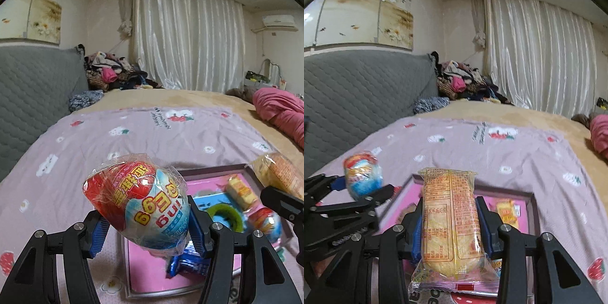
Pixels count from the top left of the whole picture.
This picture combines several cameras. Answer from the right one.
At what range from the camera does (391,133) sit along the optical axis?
2.154 feet

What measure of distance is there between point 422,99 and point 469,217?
1.280m

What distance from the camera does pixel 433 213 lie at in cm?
9.0

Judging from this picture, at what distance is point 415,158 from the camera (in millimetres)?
463

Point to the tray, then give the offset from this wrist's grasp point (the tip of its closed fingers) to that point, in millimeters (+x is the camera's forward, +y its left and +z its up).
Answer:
[530,199], offset (159, -176, -58)

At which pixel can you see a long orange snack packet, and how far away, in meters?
(450,220), 0.085 meters

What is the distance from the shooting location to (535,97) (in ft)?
6.581

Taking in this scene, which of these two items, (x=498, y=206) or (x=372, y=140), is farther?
(x=372, y=140)

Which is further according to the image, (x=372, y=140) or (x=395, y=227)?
(x=372, y=140)

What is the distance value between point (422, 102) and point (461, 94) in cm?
62.3

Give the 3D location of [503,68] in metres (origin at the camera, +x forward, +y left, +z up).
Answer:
(1.958, -0.762, 1.367)

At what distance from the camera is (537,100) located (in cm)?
203.0

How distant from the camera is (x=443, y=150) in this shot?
502mm

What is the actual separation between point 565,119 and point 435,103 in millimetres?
1225

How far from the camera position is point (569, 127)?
0.861 metres

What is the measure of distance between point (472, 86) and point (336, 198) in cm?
173.6

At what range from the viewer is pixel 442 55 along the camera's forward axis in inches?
82.96

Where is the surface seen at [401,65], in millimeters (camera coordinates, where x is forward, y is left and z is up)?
(975, 447, 732)

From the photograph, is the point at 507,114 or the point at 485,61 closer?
the point at 507,114
